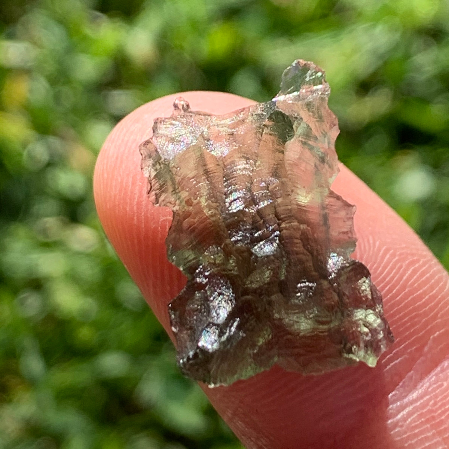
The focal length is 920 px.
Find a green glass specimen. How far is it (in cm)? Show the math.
Position in the image: (263, 237)
Edges: (236, 111), (290, 369)
Apparent span = √((290 - 236)² + (369 - 111)²) = 264 px
Physical span ≈ 1.9 cm
Distance = focal length × physical span / apparent span = 920 × 1.9 / 264 = 6.6 cm
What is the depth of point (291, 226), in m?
0.064
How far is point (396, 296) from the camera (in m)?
0.071
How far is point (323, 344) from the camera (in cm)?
6.4
